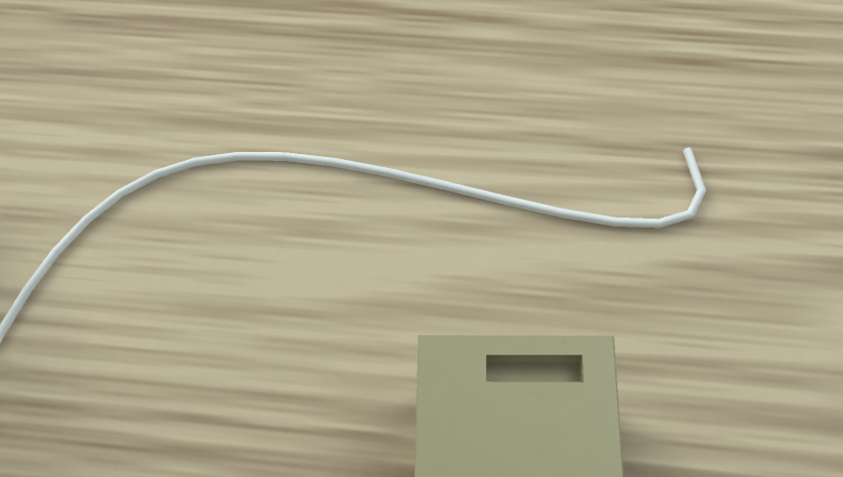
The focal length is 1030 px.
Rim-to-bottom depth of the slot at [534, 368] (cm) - 0.7 centimeters
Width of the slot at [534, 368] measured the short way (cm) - 1.0 centimeters
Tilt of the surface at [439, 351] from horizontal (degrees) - 0 deg
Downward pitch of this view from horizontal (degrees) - 62 deg
